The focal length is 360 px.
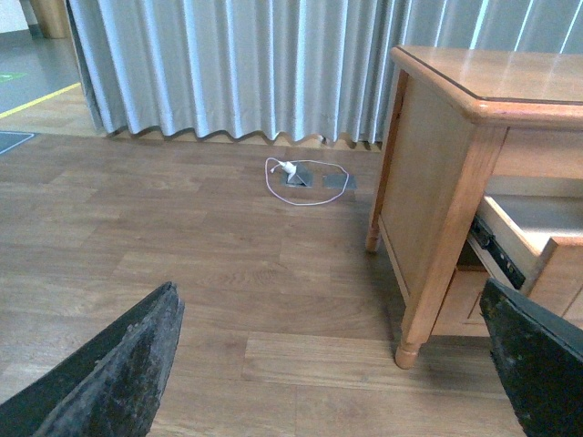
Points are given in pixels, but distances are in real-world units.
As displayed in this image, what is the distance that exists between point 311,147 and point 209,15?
66.0 cm

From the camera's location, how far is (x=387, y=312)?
0.825 metres

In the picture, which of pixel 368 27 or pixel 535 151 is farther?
pixel 368 27

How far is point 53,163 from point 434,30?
1.521 m

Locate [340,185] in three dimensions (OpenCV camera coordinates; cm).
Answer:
(18.1, -14.3, 135.0)

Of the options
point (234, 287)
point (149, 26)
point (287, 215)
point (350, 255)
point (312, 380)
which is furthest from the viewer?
point (149, 26)

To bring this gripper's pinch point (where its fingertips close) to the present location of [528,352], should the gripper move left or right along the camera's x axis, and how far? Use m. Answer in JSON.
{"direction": "right", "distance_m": 0.044}

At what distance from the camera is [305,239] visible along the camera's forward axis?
3.452 ft

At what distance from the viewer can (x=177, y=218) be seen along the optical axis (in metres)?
1.119

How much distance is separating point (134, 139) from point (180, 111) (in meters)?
0.254

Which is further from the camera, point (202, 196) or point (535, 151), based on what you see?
point (202, 196)

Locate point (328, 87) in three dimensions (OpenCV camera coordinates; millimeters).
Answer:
(153, -562, 1499)

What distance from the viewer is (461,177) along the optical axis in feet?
1.468

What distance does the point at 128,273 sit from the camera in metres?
0.907

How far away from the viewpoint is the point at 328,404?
631 millimetres

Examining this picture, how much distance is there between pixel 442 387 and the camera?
0.665 metres

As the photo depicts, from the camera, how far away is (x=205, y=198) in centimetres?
122.7

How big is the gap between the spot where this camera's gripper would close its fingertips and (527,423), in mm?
54

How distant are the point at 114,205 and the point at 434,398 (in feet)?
3.423

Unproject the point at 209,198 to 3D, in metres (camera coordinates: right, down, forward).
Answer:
(-0.275, -0.087, 1.229)

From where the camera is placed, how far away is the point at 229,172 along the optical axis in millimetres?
1394

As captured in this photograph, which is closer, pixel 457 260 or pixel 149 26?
pixel 457 260

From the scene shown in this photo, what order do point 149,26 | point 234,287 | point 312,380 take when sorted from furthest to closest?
point 149,26 > point 234,287 > point 312,380

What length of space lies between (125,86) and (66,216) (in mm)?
665

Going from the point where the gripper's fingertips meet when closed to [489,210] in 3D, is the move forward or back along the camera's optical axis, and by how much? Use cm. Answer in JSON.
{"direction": "forward", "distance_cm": 36.2}

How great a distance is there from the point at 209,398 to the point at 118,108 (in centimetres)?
139.9

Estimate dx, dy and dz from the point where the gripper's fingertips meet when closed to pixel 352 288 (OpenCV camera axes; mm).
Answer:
(142, 136, 789)
